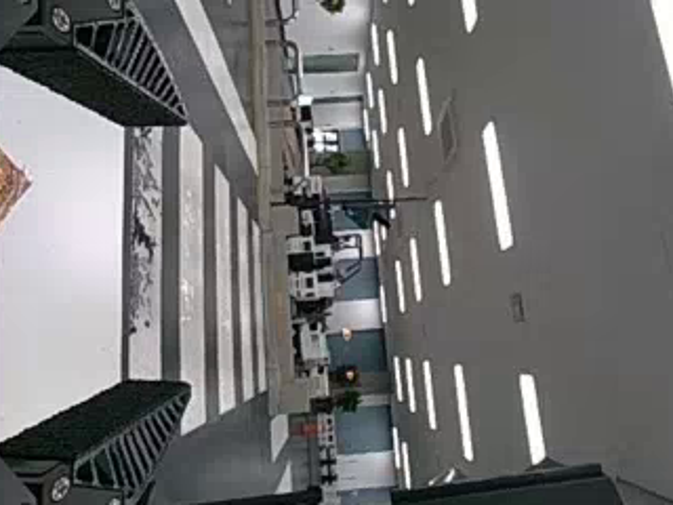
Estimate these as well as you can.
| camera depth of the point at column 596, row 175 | 276.8 cm. |
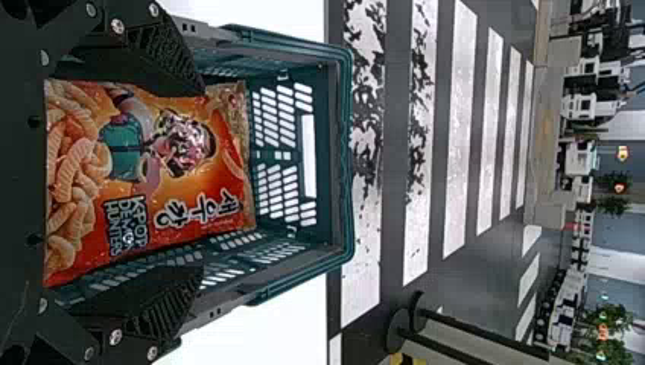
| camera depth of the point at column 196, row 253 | 33.5 cm. |
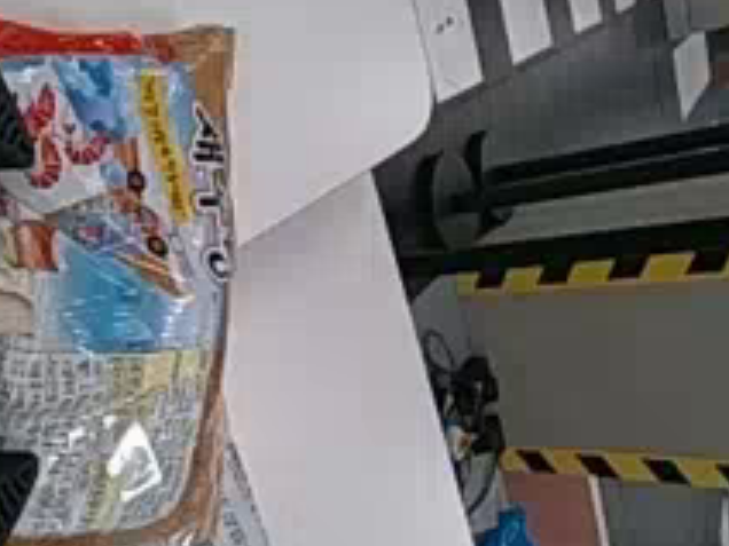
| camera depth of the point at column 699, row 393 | 206.6 cm. |
